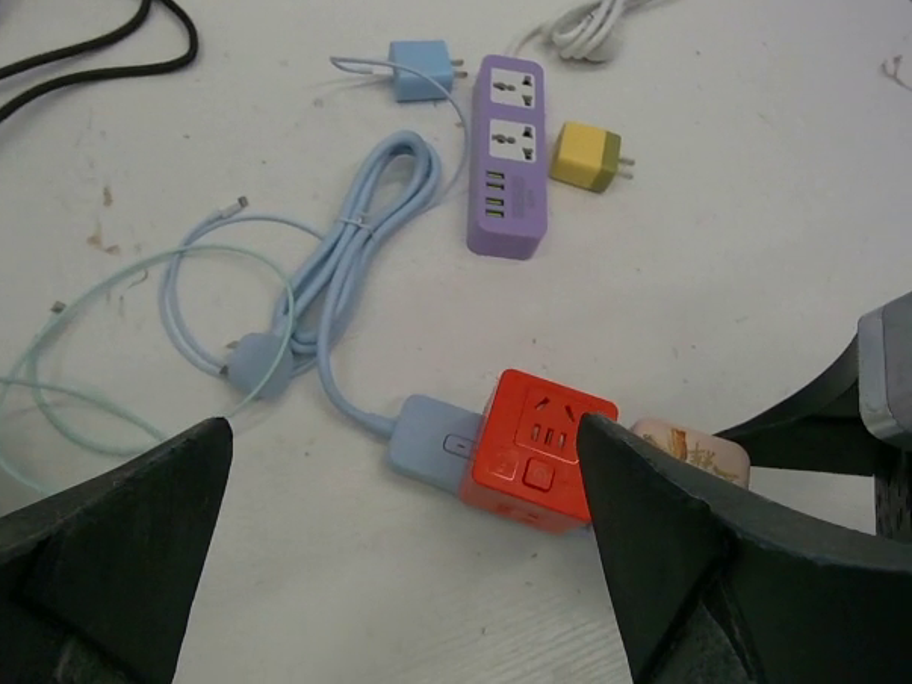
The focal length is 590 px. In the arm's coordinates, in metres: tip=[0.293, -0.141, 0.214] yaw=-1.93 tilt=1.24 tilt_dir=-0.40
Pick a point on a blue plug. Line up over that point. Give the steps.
Blue plug: pixel (431, 442)
Going straight down, the gripper lands at: (374, 508)
Offset right in the image ≈ 0.030 m
Offset up in the image ≈ 0.034 m
Image right, in the arm's axes = (cos(yaw), sin(yaw)) = (cos(-1.93), sin(-1.93)) = (-0.352, -0.936)
Image up, in the arm's axes = (-sin(yaw), cos(yaw)) = (0.936, -0.352)
Move = offset right × image right + offset up × image up = 0.030 × (-0.352, -0.936) + 0.034 × (0.936, -0.352) = (0.021, -0.040) m
Target = tip + move = (0.293, -0.141) + (0.021, -0.040) = (0.314, -0.181) m
Distance to move = √(0.021² + (-0.040)²) = 0.045 m
Lined up before the move (within 0.02 m)? 0.045 ≥ 0.02, so no
